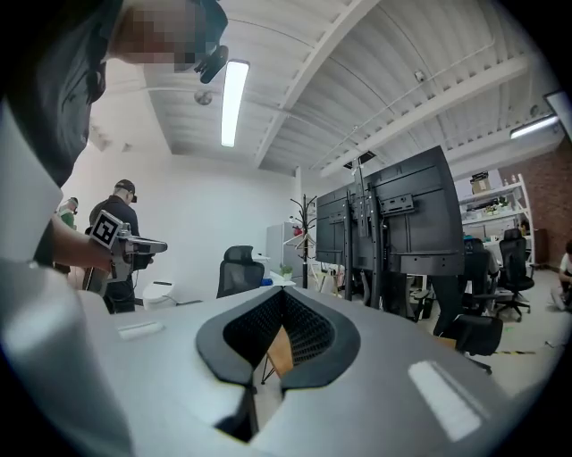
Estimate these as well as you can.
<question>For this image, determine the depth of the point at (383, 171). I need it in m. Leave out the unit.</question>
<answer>0.736</answer>
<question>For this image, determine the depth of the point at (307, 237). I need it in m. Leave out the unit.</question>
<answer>1.406</answer>
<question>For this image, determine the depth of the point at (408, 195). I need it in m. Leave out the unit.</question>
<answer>0.529</answer>
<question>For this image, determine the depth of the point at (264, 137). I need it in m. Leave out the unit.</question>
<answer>1.810</answer>
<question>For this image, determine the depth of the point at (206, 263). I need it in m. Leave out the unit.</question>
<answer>1.858</answer>
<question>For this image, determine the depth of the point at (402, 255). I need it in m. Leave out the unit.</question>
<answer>0.588</answer>
